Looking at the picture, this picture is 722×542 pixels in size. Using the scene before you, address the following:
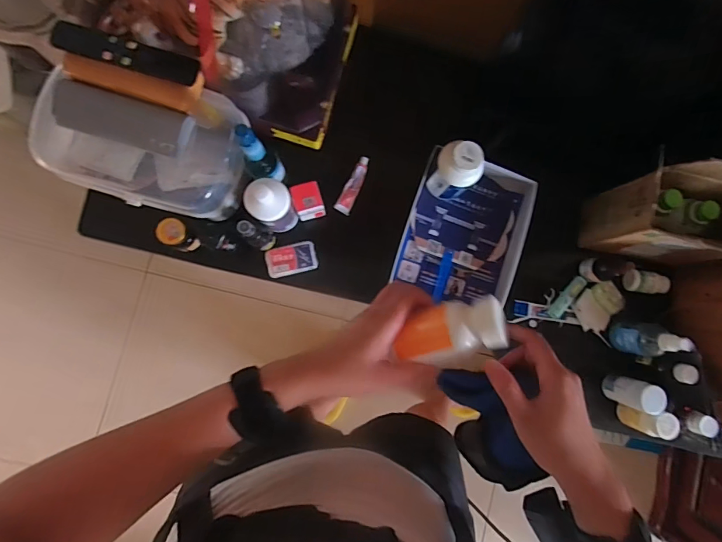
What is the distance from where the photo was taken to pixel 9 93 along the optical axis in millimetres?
776

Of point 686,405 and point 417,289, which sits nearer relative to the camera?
point 417,289

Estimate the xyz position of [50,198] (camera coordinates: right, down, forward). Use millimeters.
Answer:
(-923, -217, 1355)

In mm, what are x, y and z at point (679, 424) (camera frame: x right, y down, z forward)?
(527, 254, 640)

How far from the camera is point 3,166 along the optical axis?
1.298m

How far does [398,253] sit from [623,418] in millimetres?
513

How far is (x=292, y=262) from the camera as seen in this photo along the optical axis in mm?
715

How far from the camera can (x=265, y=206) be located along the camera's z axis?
603 millimetres

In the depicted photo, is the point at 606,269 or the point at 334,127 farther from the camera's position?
the point at 334,127

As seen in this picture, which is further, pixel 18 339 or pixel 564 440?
pixel 18 339

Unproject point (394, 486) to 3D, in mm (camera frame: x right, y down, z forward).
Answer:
(33, 199, 384)

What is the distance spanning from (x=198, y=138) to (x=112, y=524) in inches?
21.06

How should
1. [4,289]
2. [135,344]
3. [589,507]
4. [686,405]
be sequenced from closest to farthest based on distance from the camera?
[589,507]
[686,405]
[135,344]
[4,289]

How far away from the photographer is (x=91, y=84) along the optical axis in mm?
592

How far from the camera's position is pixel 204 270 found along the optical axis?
1323 mm

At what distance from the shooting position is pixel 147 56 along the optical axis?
59.0 centimetres

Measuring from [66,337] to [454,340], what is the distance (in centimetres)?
146.9

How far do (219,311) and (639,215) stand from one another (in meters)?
1.171

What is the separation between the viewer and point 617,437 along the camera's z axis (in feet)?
3.994

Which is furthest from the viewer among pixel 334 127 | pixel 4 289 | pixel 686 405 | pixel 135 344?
pixel 4 289

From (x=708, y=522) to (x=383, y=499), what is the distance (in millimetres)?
1289

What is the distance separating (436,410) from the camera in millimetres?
1002

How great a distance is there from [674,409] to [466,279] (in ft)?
1.334
